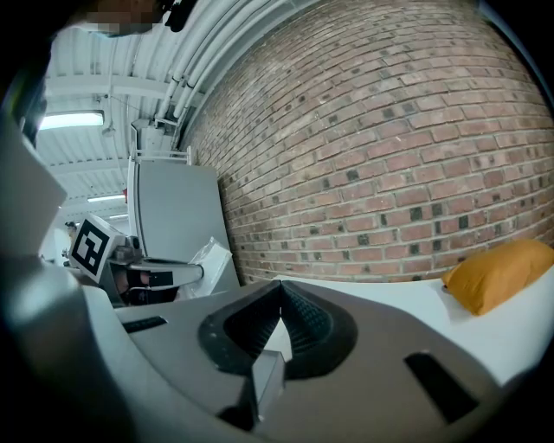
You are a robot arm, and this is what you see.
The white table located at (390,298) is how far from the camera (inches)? The depth is 11.5 in.
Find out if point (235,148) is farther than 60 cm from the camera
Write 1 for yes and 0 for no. 1
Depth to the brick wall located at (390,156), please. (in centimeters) The camera is 32.9 cm from the brick wall located at (390,156).
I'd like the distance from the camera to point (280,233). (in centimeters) The camera is 65.5 cm from point (280,233).
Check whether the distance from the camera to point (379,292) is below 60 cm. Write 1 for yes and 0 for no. 1
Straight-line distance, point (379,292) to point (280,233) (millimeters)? It's about 489 mm.
